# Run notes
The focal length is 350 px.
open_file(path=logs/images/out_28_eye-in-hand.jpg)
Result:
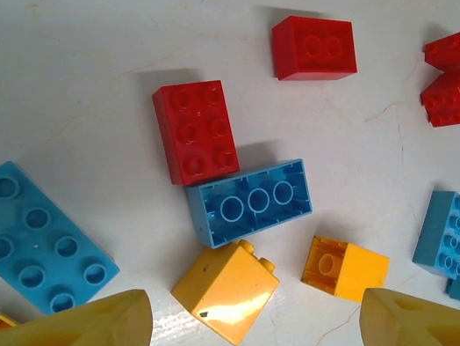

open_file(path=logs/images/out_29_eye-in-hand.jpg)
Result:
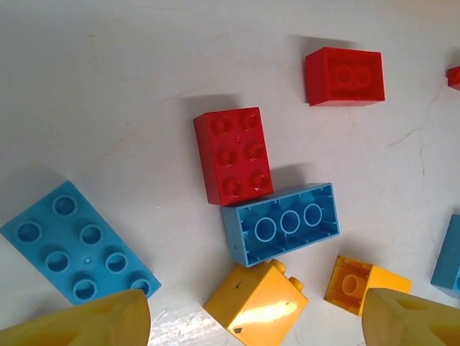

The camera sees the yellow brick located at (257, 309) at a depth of 0.168m.
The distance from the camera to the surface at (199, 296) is 0.189m.
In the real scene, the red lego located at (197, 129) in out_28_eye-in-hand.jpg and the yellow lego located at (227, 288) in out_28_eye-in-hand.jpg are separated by 0.077m, point to point.
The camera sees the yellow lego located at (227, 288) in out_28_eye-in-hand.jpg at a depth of 0.162m.
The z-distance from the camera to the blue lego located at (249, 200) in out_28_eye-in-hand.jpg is 0.179m.
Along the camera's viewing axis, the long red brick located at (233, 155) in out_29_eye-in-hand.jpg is 0.178m out.
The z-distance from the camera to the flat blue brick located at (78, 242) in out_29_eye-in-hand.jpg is 0.149m.
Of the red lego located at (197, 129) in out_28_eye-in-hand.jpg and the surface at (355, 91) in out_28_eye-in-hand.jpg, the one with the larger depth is the surface at (355, 91) in out_28_eye-in-hand.jpg.
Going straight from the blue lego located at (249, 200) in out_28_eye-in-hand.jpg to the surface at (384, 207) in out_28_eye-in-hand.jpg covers 0.129m.
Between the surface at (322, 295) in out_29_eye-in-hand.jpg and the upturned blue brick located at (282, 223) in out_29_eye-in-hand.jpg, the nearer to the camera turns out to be the upturned blue brick located at (282, 223) in out_29_eye-in-hand.jpg.
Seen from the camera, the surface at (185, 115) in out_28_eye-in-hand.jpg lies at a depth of 0.168m.
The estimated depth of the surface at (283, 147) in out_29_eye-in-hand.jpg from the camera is 0.214m.
